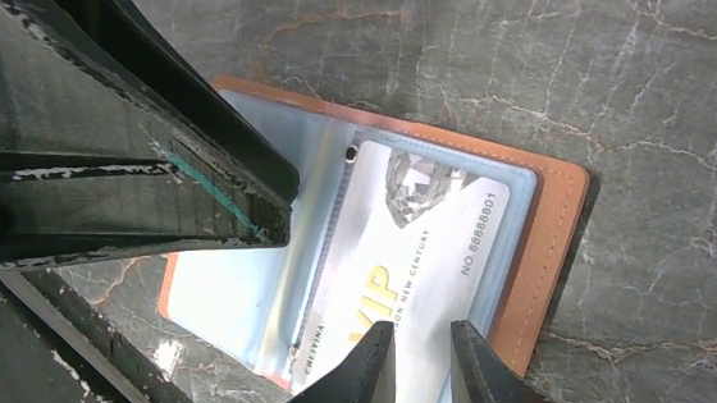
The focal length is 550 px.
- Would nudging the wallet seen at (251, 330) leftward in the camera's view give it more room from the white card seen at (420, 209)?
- Yes.
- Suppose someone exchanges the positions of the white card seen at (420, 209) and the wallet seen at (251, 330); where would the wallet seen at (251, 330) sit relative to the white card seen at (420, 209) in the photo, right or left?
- Right.
